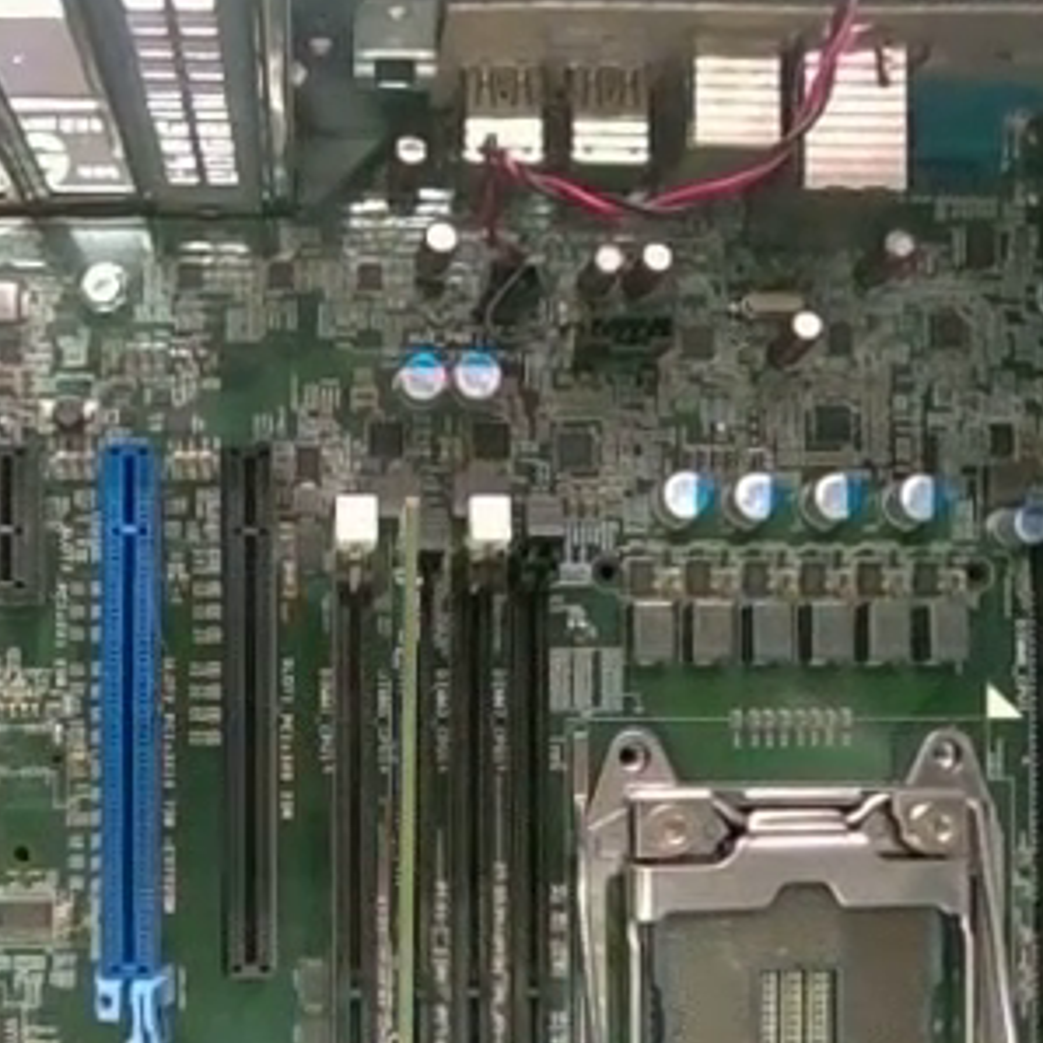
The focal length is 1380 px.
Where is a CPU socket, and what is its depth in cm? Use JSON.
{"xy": [799, 1023], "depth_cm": 24.3}
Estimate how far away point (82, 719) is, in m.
0.244
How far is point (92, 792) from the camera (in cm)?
24.3
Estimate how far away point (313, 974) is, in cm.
24.3
